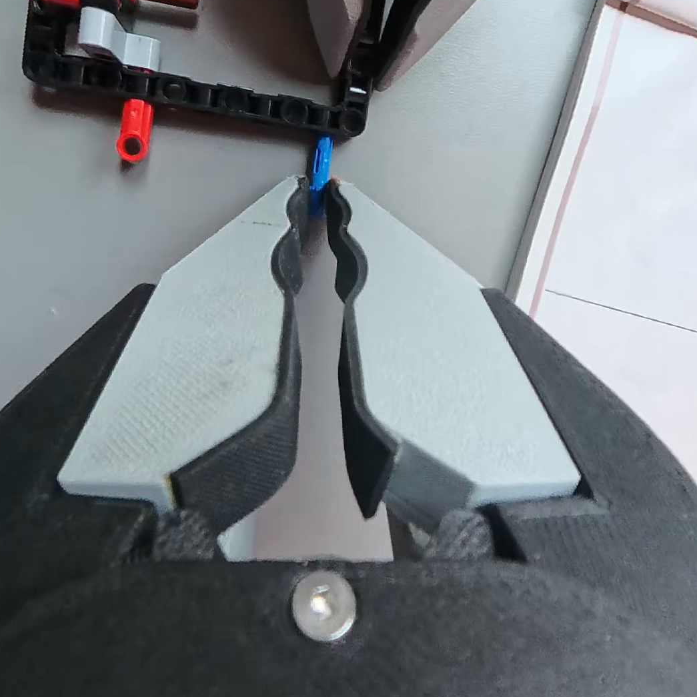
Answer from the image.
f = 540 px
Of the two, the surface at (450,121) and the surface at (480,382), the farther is the surface at (450,121).
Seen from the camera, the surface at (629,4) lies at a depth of 14.1 centimeters.
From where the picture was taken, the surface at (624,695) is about 5.3 centimeters away.
